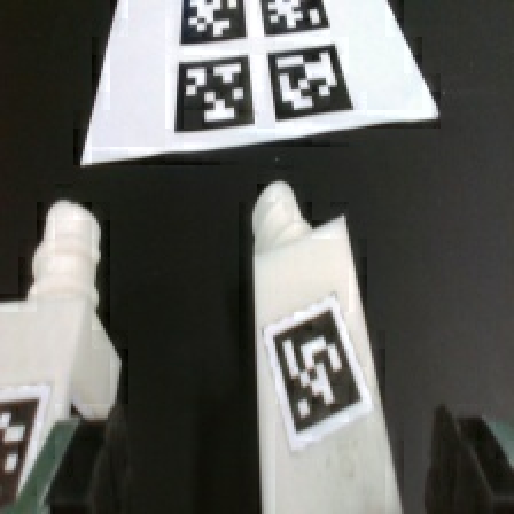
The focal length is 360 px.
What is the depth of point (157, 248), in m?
0.178
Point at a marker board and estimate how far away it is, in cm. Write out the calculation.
Pixel: (253, 69)
Edge pixels: (100, 83), (407, 48)
Size in the image = sqrt((407 - 100)^2 + (83 - 48)^2) = 309 px
Real size: about 21.0 cm
Depth = focal length * real size / size in the image = 360 * 21.0 / 309 = 24.5 cm
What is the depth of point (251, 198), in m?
0.192
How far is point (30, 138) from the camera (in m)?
0.218
